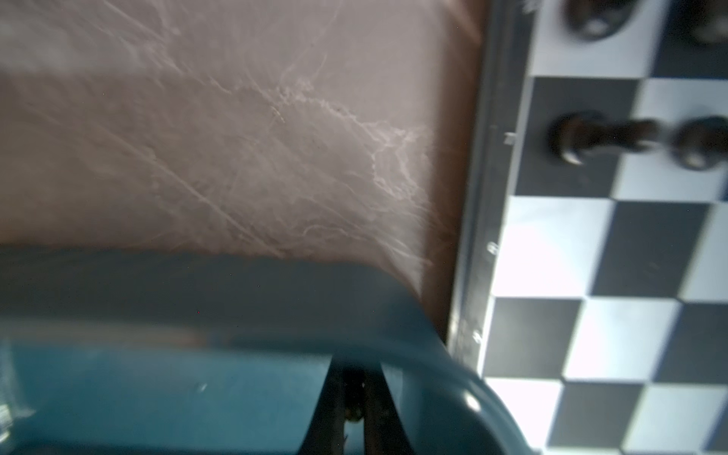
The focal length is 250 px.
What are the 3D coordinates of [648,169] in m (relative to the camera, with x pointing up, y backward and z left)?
(0.017, -0.085, -0.098)

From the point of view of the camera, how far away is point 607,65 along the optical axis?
7.8 cm

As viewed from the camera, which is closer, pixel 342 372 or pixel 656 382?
pixel 342 372

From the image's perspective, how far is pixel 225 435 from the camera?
0.457 feet

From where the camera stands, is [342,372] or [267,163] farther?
[267,163]

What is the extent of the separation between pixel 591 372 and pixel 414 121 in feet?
0.40

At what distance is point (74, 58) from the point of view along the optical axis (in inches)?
3.83

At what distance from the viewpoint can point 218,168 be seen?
107 millimetres

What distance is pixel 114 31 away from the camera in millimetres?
95

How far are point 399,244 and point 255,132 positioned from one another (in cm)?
7.5

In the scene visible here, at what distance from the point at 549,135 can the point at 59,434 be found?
0.27 meters

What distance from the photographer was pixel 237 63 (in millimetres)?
97

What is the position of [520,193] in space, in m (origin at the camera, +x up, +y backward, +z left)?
(0.010, -0.088, -0.057)

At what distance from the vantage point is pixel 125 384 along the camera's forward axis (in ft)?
0.43

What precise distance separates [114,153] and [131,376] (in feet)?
0.34

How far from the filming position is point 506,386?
0.353ft
